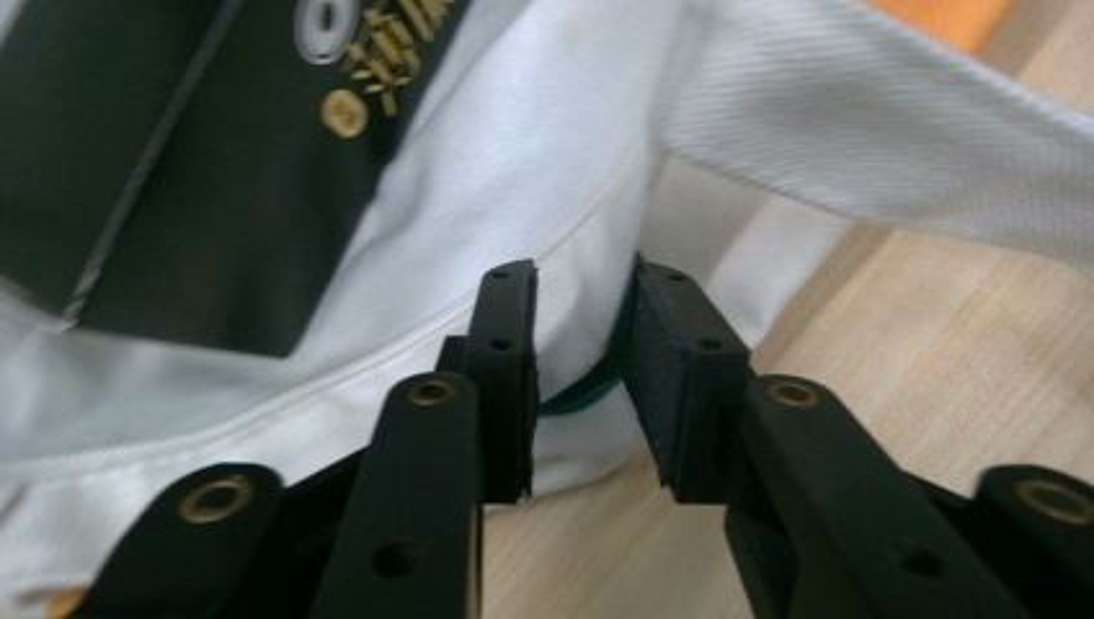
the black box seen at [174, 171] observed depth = 3.6 inches.
